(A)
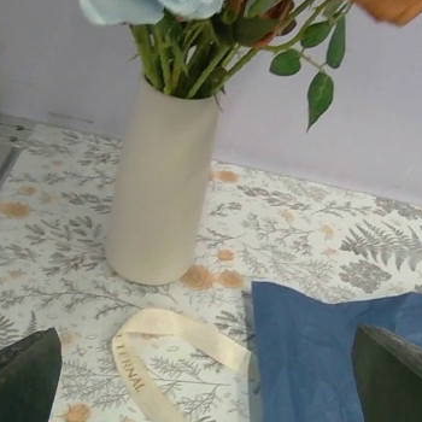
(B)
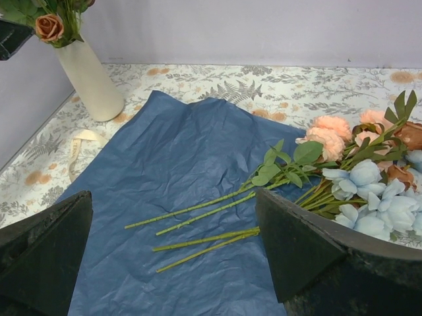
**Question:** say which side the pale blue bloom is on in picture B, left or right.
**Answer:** Right.

